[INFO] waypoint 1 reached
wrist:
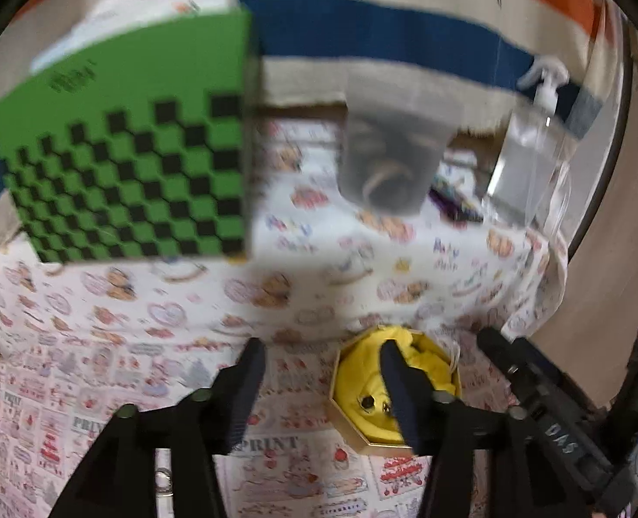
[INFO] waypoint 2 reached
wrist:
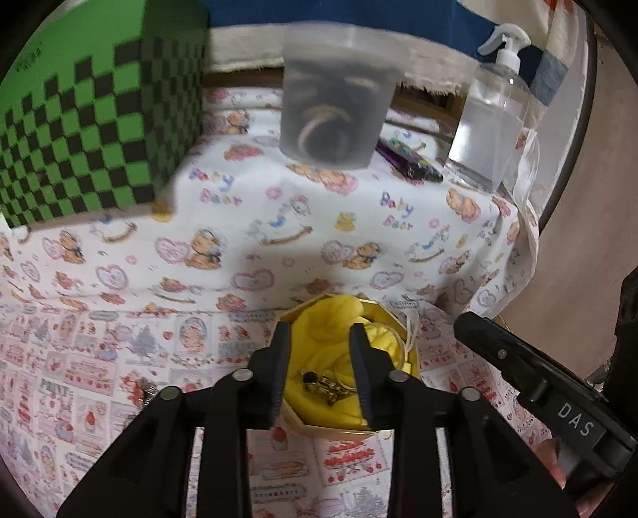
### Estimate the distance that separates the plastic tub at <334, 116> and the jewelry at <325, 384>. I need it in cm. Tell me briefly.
About 19.5cm.

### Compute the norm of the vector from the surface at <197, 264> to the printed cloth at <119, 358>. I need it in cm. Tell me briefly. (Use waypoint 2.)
The distance is about 13.2cm.

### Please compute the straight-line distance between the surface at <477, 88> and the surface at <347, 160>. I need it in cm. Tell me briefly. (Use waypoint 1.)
Roughly 15.4cm.

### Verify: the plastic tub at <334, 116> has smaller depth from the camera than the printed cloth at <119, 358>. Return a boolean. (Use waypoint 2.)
True

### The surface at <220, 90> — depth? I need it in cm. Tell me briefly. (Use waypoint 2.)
I'd say 17.6cm.

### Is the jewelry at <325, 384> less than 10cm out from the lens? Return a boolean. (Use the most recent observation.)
False

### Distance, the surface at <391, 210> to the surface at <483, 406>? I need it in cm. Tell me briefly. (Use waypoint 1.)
Close to 23.6cm.

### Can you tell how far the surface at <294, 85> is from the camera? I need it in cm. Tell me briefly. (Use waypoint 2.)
Somewhere near 13.3cm.

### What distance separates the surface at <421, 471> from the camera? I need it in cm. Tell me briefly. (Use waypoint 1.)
Depth: 16.6cm.

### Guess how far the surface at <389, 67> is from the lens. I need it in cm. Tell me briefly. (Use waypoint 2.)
Somewhere near 11.6cm.

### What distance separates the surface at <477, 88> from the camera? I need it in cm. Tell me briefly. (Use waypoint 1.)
Somewhere near 18.2cm.

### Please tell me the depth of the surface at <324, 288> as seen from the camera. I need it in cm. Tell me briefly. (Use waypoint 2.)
The depth is 23.2cm.

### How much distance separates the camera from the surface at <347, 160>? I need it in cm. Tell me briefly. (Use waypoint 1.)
About 20.3cm.

